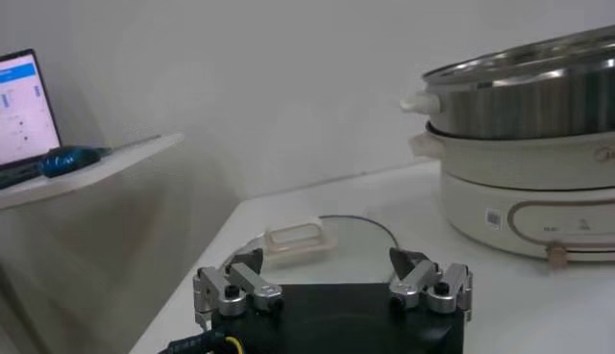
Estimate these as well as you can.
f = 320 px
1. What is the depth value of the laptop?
733 millimetres
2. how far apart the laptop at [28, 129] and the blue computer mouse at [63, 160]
401 millimetres
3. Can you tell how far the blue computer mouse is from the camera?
468 millimetres
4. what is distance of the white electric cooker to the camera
310 millimetres
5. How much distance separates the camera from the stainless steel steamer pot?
279 millimetres
